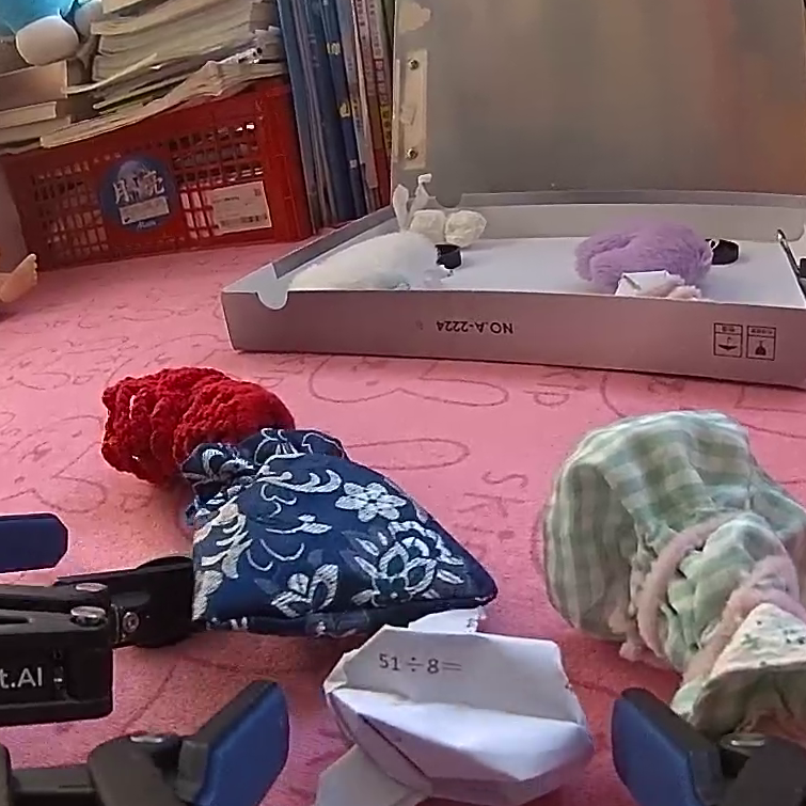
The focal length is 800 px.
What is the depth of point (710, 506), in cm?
17.1
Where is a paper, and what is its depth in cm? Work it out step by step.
Position in the image: (452, 712)
Endpoints: (373, 636), (449, 799)
Apparent span = √((449 − 373)² + (799 − 636)²) = 180 px
Real span ≈ 3.3 cm
Distance = focal length × real span ÷ apparent span = 800 × 3.3 ÷ 180 = 14.7 cm
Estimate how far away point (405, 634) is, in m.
0.14
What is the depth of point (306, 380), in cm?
37.0
